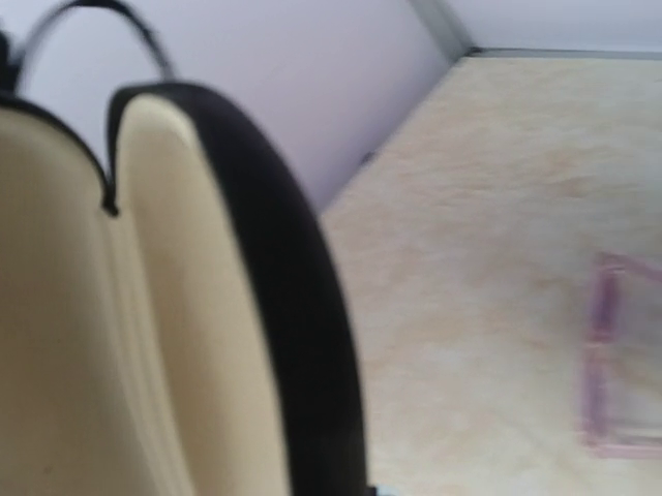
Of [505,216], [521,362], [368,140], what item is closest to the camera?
[521,362]

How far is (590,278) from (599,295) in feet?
0.06

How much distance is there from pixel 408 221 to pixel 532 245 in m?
0.17

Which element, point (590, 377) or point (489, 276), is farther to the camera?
point (489, 276)

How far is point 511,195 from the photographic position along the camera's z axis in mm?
520

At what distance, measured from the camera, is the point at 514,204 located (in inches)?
20.08

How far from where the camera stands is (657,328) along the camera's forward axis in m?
0.34

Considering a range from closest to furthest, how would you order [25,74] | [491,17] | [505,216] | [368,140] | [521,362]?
1. [521,362]
2. [505,216]
3. [25,74]
4. [491,17]
5. [368,140]

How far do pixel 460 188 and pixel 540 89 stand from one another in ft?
0.55

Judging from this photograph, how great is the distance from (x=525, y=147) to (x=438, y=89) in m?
0.25

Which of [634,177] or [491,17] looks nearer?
[634,177]

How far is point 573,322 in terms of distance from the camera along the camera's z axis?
386 millimetres

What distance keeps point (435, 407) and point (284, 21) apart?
542 millimetres

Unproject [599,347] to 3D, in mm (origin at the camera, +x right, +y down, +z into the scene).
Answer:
(201, 73, 358)

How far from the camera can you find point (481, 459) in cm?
36.3

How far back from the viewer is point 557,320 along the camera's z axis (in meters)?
0.40

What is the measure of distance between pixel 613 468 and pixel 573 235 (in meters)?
0.21

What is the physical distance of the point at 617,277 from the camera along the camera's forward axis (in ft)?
1.26

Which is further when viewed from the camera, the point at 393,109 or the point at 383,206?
the point at 393,109

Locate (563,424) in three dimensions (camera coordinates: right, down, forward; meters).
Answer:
(0.166, 0.123, 0.340)

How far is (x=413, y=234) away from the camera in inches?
23.02

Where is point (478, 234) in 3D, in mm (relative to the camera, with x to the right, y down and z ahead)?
(153, -14, 517)

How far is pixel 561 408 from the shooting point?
0.35 m
